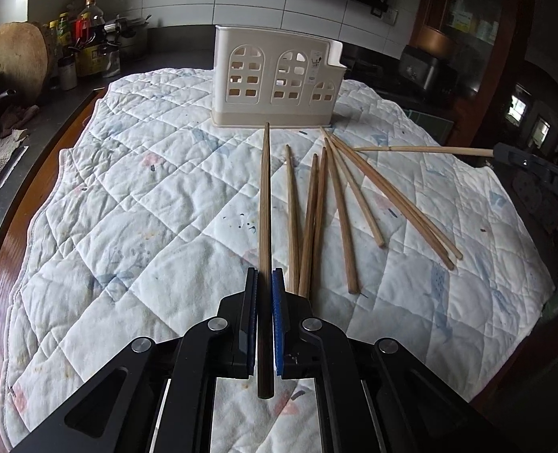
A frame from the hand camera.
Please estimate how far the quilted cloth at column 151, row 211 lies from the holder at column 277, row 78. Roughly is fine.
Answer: Roughly 23 cm
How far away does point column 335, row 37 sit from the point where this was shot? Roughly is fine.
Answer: Roughly 100 cm
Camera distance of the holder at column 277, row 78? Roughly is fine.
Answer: Roughly 29 cm
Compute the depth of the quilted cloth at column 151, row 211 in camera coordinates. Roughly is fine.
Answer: Roughly 21 cm
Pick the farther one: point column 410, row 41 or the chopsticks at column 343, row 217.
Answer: Point column 410, row 41
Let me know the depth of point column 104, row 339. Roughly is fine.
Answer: Roughly 12 cm
